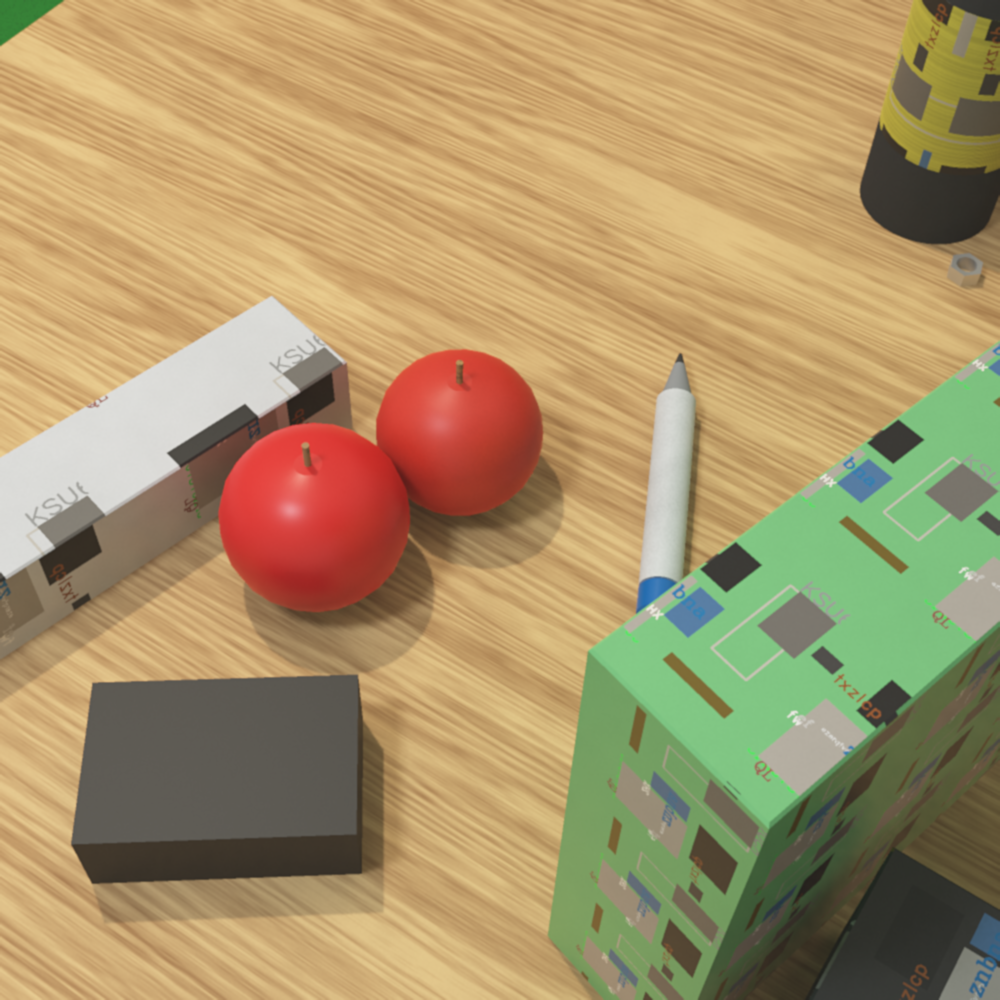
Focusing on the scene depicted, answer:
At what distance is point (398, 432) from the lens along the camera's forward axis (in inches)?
20.44

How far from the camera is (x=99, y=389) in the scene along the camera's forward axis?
587 millimetres

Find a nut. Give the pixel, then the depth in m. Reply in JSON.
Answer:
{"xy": [966, 264], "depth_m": 0.637}

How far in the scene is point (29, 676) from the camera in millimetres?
509

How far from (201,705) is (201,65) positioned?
1.215 ft

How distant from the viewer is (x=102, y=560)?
1.698ft

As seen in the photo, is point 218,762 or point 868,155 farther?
point 868,155

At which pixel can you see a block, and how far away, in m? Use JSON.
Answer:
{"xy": [221, 779], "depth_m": 0.454}

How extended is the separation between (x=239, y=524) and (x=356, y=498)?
0.04 m

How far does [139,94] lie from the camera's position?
0.70m

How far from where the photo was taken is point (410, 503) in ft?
1.83

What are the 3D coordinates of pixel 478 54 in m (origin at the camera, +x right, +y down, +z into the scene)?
(-0.011, -0.220, 0.720)

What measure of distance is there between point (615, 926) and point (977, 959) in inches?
3.79

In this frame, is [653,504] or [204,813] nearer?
[204,813]

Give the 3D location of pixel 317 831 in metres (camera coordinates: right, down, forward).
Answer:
(-0.056, 0.101, 0.444)

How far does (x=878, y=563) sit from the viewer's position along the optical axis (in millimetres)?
331

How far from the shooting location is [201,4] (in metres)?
0.74

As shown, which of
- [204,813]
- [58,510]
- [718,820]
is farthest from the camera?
[58,510]

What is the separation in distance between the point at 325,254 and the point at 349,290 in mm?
24
